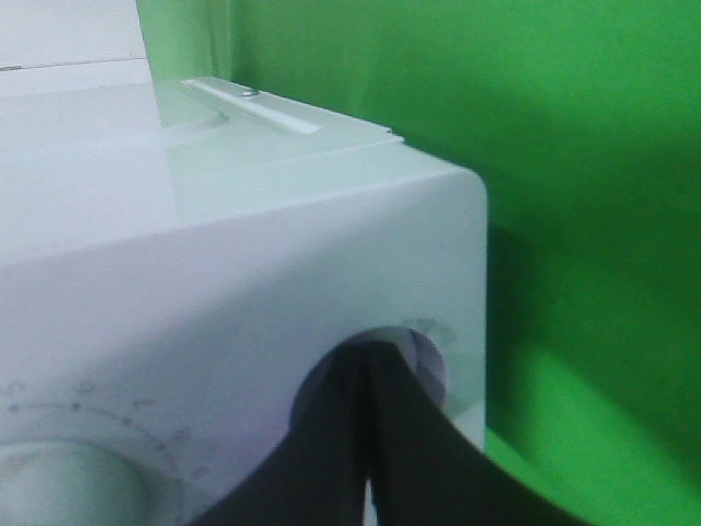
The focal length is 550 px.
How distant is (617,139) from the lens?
0.09 m

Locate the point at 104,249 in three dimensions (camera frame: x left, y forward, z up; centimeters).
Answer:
(3.6, 8.2, -0.1)

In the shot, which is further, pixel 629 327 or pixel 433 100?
pixel 433 100

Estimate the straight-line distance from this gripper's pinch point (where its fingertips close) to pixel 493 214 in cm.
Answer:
5.0

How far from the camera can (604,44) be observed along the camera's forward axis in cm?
9.1

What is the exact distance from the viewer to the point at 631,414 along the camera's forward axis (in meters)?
0.10

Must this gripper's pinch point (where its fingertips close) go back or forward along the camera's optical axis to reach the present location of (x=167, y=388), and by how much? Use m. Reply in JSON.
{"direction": "back", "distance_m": 0.030}

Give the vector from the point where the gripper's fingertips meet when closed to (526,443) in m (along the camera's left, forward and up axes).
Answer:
(-0.041, 0.011, -0.016)

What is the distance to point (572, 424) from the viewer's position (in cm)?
11.6

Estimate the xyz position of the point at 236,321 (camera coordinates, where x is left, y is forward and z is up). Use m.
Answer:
(0.019, 0.093, -0.013)

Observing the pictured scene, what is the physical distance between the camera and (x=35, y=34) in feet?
2.15

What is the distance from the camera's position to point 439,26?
130mm

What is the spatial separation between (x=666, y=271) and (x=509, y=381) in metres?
0.05

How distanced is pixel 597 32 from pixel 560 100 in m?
0.01

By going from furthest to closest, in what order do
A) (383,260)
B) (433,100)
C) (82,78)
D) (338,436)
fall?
(82,78) > (433,100) > (383,260) > (338,436)

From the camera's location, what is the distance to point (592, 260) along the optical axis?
102 millimetres

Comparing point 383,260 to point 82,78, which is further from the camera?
point 82,78

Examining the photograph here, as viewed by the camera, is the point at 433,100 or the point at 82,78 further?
the point at 82,78

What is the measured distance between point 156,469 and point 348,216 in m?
0.05

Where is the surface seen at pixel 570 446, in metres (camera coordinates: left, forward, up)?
(-0.047, 0.118, -0.043)

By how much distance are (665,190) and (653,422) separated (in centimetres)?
4.2

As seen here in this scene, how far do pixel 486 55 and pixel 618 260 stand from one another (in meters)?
0.05

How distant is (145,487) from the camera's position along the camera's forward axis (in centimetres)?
9.3

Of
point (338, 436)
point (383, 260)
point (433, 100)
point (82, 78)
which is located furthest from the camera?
point (82, 78)

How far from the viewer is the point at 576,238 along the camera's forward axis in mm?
104

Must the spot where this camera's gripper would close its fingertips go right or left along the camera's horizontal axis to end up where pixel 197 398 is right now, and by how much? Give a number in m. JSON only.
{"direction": "left", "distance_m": 0.026}

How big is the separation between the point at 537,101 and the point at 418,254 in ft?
0.12
